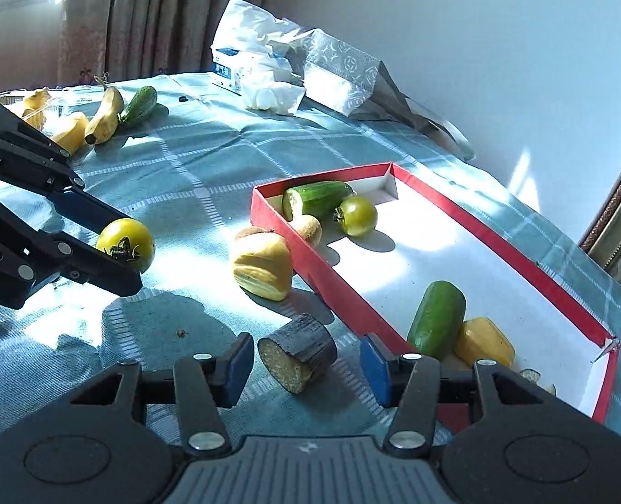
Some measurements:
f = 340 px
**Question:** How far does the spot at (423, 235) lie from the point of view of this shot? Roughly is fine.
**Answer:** Around 13 inches.

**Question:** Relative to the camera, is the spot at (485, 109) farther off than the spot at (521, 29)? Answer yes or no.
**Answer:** yes

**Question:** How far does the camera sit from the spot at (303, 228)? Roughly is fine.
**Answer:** It's 10 inches away.

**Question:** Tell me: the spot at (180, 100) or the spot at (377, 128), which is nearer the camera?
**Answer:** It's the spot at (180, 100).

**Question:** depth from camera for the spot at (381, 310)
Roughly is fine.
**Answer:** I'd say 9 inches.

